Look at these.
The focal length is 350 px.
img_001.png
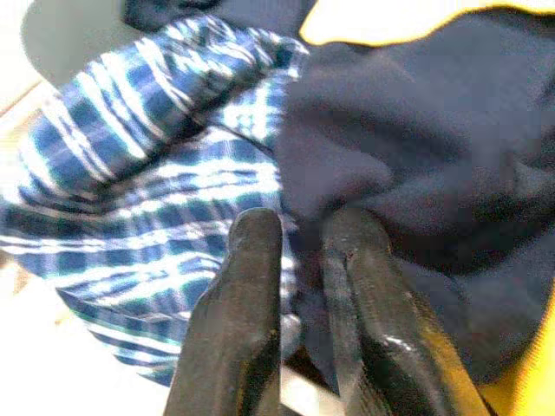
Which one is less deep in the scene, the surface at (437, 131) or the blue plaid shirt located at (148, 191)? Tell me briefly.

The surface at (437, 131), it seems.

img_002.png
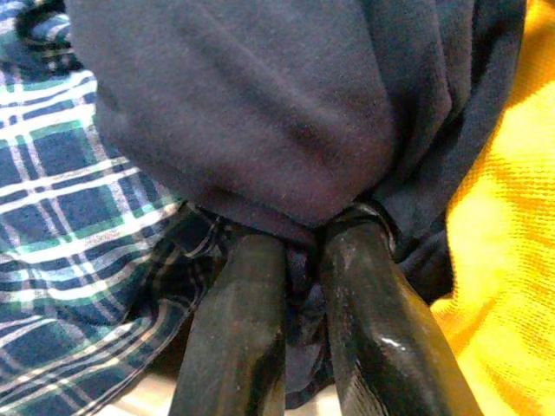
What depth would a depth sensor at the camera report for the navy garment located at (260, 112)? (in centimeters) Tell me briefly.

I'd estimate 6.9 centimeters.

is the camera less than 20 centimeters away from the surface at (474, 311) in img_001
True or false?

True.

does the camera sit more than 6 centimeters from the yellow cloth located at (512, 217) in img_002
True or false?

True.

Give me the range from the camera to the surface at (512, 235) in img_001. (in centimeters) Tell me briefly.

Roughly 9.3 centimeters.

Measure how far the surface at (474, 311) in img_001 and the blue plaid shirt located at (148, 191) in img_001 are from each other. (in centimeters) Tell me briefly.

My estimate is 12.6 centimeters.

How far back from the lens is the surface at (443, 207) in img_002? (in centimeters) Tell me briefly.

9.2 centimeters from the camera.

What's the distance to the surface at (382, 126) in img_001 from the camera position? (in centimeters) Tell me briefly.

That's 9.2 centimeters.

